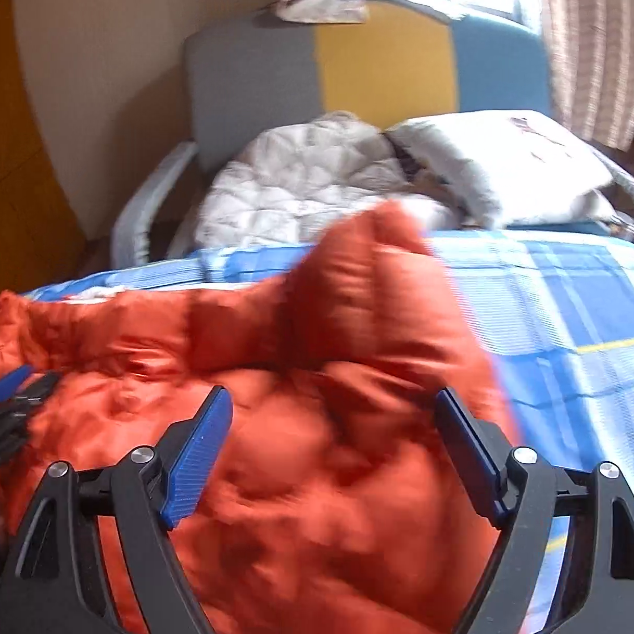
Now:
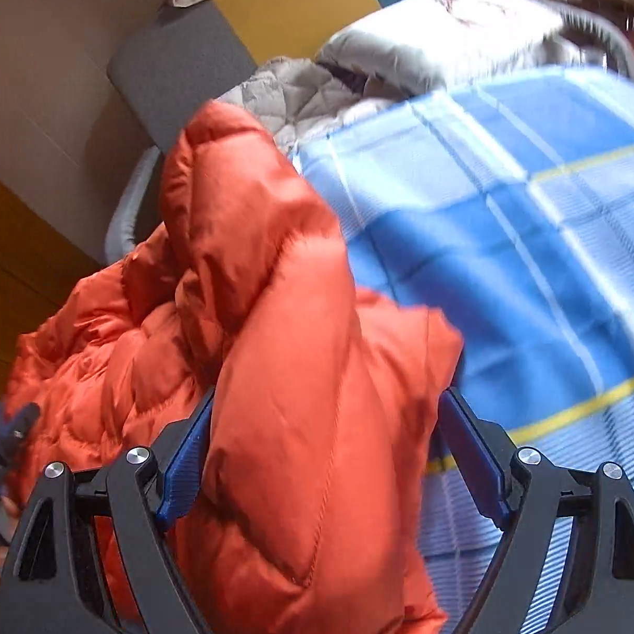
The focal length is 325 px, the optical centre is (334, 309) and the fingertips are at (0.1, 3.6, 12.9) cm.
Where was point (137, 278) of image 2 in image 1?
[222, 329]
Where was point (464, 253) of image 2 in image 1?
[524, 404]
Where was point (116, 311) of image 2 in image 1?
[172, 348]
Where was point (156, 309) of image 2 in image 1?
[244, 372]
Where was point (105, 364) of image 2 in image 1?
[155, 409]
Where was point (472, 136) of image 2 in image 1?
[539, 294]
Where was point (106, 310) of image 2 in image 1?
[160, 343]
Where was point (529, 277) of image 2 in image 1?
[559, 434]
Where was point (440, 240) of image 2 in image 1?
[510, 388]
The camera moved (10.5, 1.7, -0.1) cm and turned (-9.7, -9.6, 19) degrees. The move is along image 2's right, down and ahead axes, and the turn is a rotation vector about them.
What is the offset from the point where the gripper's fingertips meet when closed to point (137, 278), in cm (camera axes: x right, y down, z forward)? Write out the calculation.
Match in image 1: (222, 329)
Lens distortion: too large to triangulate
Depth by eye ~ 20.1 cm
Right of the camera ~ -14.1 cm
Down from the camera ~ -2.2 cm
Offset = (right, down, depth) - fingertips = (-14.1, -2.2, 20.1) - (0.1, 3.6, 12.9) = (-14.2, -5.8, 7.2) cm
If I closed now, would that point be between the fingertips? no
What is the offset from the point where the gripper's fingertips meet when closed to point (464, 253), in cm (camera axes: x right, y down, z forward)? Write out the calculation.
Match in image 1: (524, 404)
Lens distortion: too large to triangulate
Depth by eye ~ 17.6 cm
Right of the camera ~ 7.6 cm
Down from the camera ~ -3.3 cm
Offset = (right, down, depth) - fingertips = (7.6, -3.3, 17.6) - (0.1, 3.6, 12.9) = (7.5, -6.9, 4.7) cm
If I closed now, would that point be between the fingertips? no
